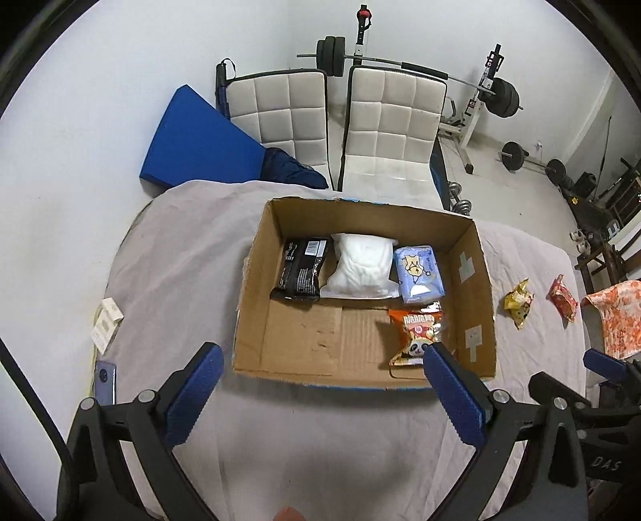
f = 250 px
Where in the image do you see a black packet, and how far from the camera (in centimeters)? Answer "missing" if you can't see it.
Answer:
column 301, row 271, 37.8 centimeters
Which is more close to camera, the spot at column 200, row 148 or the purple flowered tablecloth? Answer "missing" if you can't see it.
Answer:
missing
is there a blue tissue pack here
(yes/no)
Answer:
Yes
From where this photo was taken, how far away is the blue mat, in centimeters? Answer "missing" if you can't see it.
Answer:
55.8 centimeters
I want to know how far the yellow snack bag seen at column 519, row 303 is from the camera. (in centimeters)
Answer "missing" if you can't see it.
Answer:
34.9 centimeters
